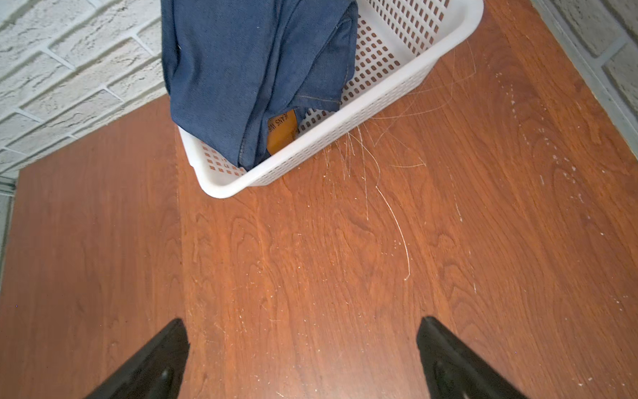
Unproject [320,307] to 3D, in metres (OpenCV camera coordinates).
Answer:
(0.000, 0.131, 0.319)

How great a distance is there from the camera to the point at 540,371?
0.839 feet

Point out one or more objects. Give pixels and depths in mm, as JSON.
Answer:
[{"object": "trousers", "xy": [248, 58], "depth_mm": 299}, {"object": "basket", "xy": [400, 76], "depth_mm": 245}]

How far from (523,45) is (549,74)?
4.8 centimetres

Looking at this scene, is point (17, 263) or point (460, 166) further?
point (17, 263)

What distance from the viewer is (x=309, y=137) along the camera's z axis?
254mm

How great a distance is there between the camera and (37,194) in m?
0.537

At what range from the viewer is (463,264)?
0.951ft

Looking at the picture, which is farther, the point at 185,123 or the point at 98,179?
the point at 98,179

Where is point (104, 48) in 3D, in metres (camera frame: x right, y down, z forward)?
(-0.374, -0.246, 0.389)

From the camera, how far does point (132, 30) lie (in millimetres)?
379

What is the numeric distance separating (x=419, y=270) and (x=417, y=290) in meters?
0.022

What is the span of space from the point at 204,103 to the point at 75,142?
1.636 feet

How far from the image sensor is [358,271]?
0.317 meters

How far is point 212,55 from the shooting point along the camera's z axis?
0.307 meters

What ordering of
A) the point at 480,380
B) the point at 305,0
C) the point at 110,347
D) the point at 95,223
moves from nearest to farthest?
1. the point at 480,380
2. the point at 305,0
3. the point at 110,347
4. the point at 95,223

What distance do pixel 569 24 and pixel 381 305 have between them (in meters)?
0.401

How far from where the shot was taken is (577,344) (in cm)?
25.4
